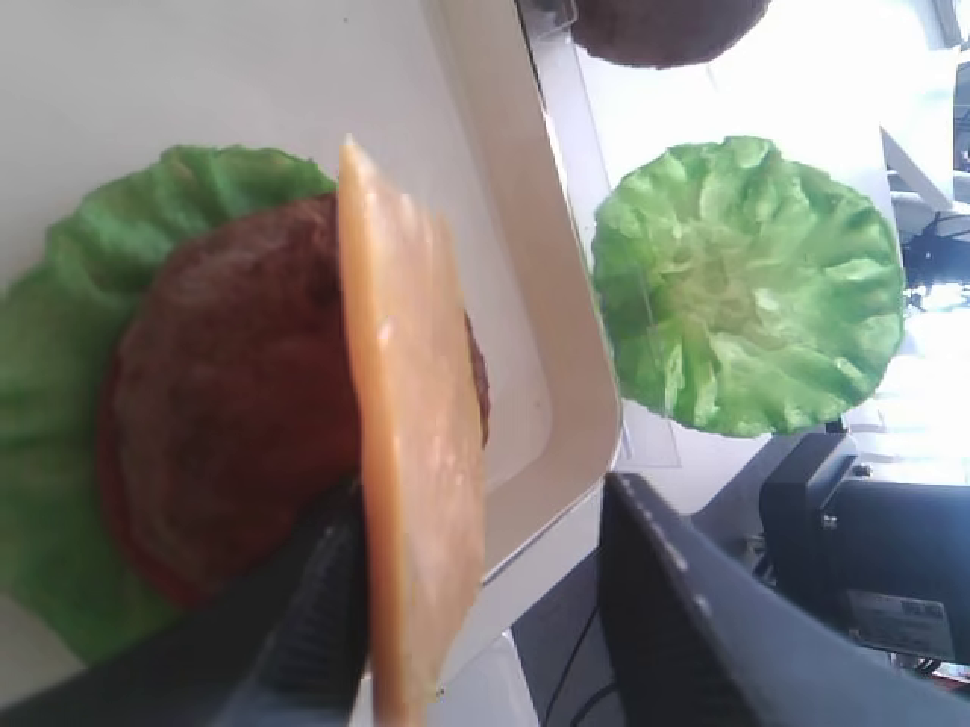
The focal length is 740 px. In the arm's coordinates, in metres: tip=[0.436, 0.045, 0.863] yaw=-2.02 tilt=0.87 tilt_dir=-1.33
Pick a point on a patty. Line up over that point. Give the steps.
Patty: pixel (229, 439)
Going straight down, the gripper lands at: (241, 478)
Offset right in the image ≈ -0.024 m
Offset up in the image ≈ 0.010 m
Image right, in the arm's axes = (cos(yaw), sin(yaw)) = (cos(-2.02), sin(-2.02)) = (-0.434, -0.901)
Image up, in the arm's axes = (-sin(yaw), cos(yaw)) = (0.901, -0.434)
Move = offset right × image right + offset up × image up = -0.024 × (-0.434, -0.901) + 0.010 × (0.901, -0.434) = (0.019, 0.017) m
Goal = tip + move = (0.436, 0.045) + (0.019, 0.017) = (0.455, 0.062) m
Length of the move = √(0.019² + 0.017²) = 0.025 m
Already lined up (within 0.02 m)? 0.025 ≥ 0.02, so no
